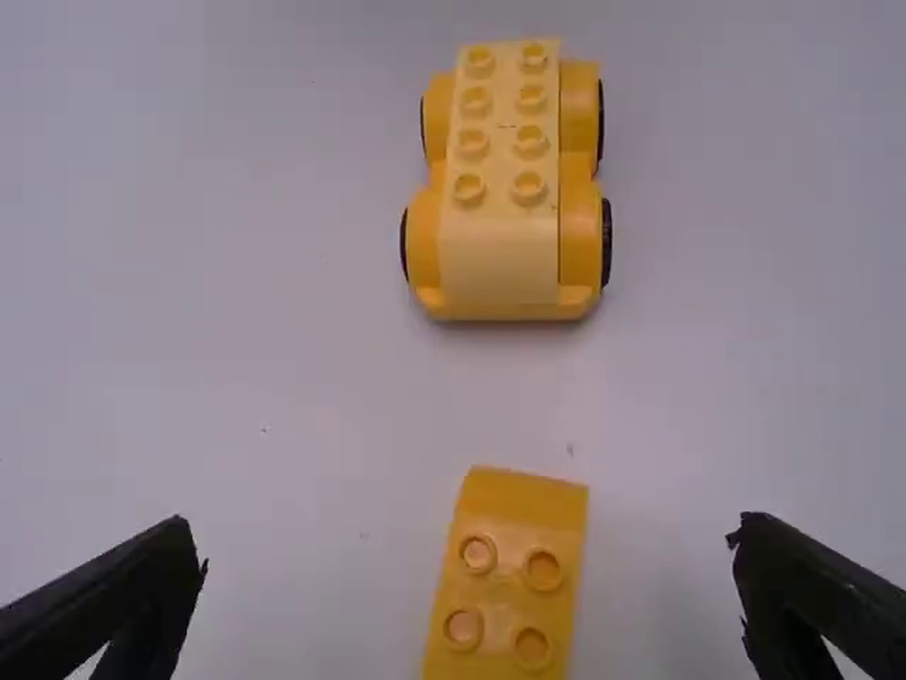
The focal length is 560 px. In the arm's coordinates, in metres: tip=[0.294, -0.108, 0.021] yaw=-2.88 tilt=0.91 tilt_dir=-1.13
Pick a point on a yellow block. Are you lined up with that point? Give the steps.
Yellow block: at (501, 619)
Where the gripper would land if lowered vertically: (502, 560)
Error right in the image ≈ 0.000 m
Error up in the image ≈ -0.012 m
Image right, in the arm's axes = (cos(yaw), sin(yaw)) = (cos(-2.88), sin(-2.88)) = (-0.966, -0.259)
Image up, in the arm's axes = (-sin(yaw), cos(yaw)) = (0.259, -0.966)
Move = error right · image right + error up · image up = 0.000 · (-0.966, -0.259) + (-0.012) · (0.259, -0.966) = (-0.003, 0.012) m
Goal = tip + move = (0.294, -0.108) + (-0.003, 0.012) = (0.291, -0.096) m
Distance to move = √((-0.003)² + 0.012²) = 0.012 m
Lined up (within 0.02 m)? 0.012 < 0.02, so yes
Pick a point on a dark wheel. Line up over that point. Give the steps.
Dark wheel: at (605, 204)
Where the gripper would land if lowered vertically: (502, 560)
Error right in the image ≈ 0.033 m
Error up in the image ≈ 0.092 m
Image right, in the arm's axes = (cos(yaw), sin(yaw)) = (cos(-2.88), sin(-2.88)) = (-0.966, -0.259)
Image up, in the arm's axes = (-sin(yaw), cos(yaw)) = (0.259, -0.966)
Move = error right · image right + error up · image up = 0.033 · (-0.966, -0.259) + 0.092 · (0.259, -0.966) = (-0.008, -0.097) m
Goal = tip + move = (0.294, -0.108) + (-0.008, -0.097) = (0.286, -0.205) m
Distance to move = √((-0.008)² + (-0.097)²) = 0.097 m
Lined up before the move (within 0.02 m)? 0.097 ≥ 0.02, so no
